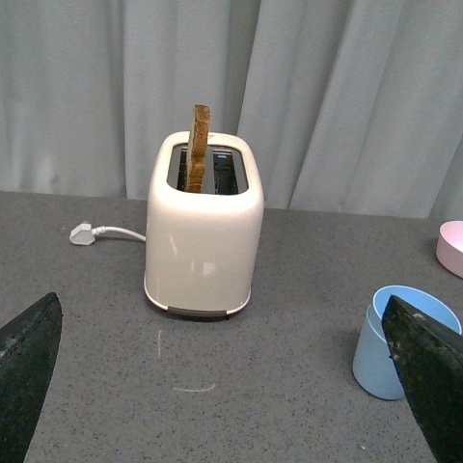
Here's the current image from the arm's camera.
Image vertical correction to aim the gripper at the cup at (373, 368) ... down
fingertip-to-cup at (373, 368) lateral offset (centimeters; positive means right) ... +18.2
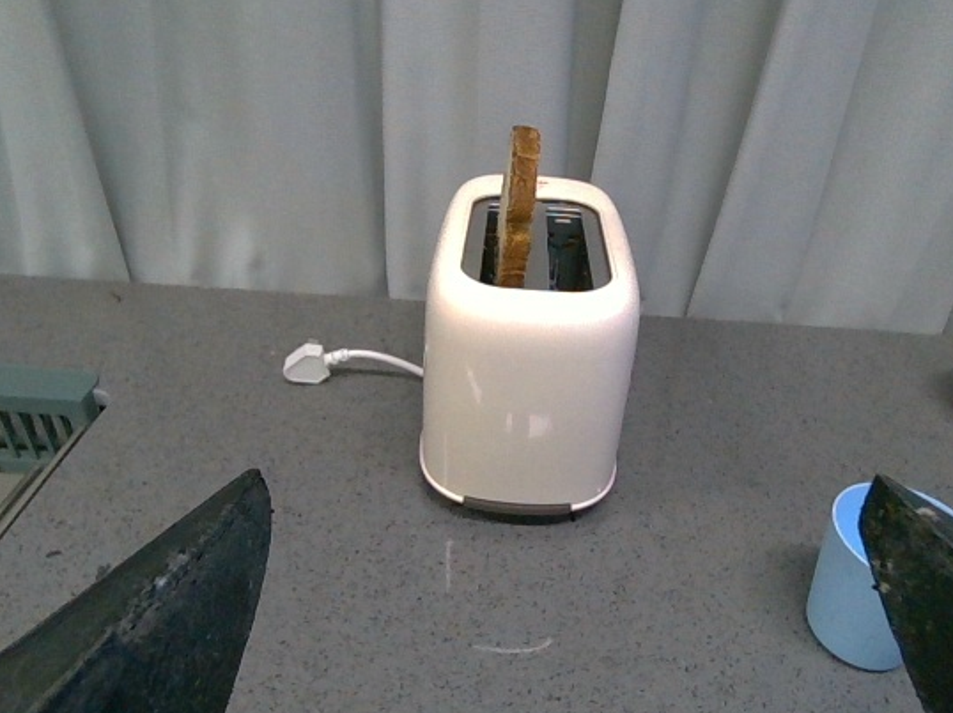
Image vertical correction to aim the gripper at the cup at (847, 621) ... down
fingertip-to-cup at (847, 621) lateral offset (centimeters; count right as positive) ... +18.3
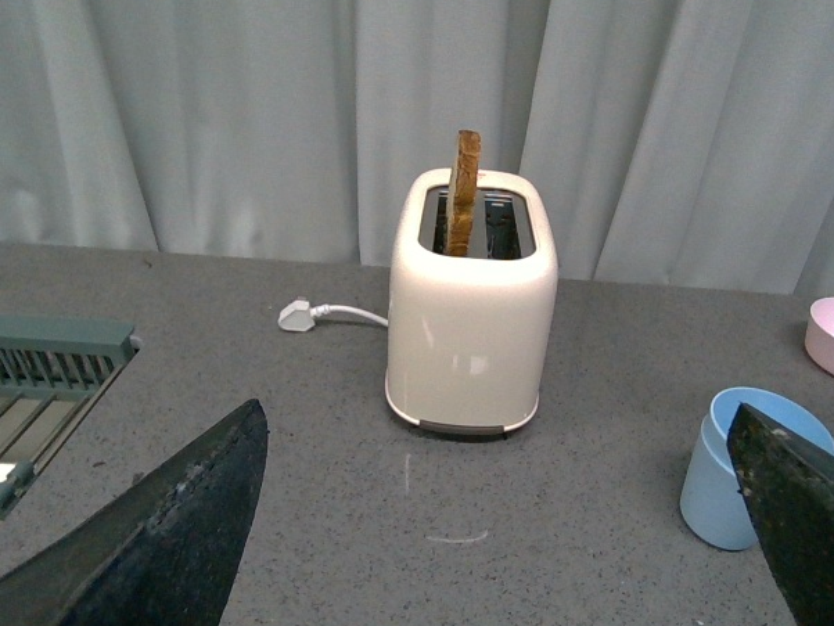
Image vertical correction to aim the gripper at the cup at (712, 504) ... down
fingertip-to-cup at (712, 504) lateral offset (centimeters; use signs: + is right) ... +18.0
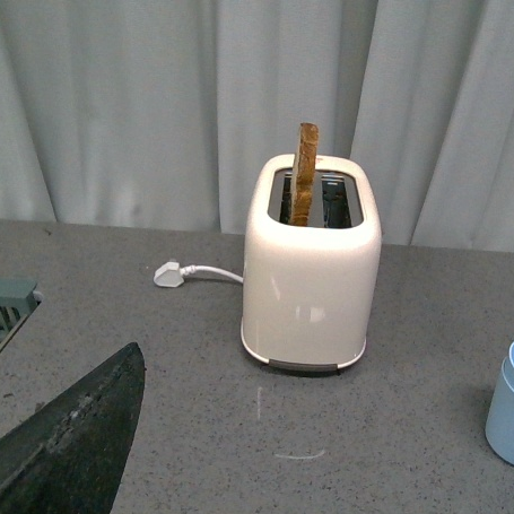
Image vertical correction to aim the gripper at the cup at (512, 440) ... down
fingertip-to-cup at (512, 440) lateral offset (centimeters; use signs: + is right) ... +18.4
